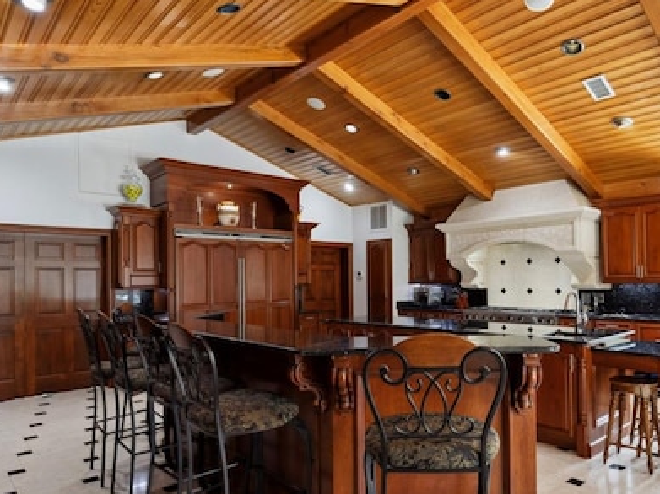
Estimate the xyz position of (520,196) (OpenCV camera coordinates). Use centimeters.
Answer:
(269, -71, 675)

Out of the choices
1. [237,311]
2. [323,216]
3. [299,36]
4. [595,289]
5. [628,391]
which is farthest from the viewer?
[323,216]

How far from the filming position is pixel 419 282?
8.61 m

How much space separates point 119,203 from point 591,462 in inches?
248

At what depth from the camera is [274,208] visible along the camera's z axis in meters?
8.37

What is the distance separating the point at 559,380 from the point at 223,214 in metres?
5.25

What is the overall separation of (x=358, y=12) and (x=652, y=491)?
4.19 m

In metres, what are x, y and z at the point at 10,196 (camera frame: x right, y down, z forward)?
(-3.66, -0.56, 6.41)

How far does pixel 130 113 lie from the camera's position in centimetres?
607

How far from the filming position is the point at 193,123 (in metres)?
7.50

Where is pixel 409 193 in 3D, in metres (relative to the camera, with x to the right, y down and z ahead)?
(1.34, -0.88, 8.19)

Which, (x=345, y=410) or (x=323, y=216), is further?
(x=323, y=216)

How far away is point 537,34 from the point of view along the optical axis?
4138mm

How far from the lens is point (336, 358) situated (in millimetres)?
2199

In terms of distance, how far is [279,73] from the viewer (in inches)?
210

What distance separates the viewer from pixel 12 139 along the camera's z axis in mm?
6504

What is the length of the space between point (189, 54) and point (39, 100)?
74.3 inches

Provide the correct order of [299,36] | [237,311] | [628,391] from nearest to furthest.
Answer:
[628,391] → [299,36] → [237,311]

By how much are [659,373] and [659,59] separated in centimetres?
266

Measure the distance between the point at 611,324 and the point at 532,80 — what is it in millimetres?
2961

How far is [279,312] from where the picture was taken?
7.85 meters

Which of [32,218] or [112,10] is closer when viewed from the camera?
[112,10]
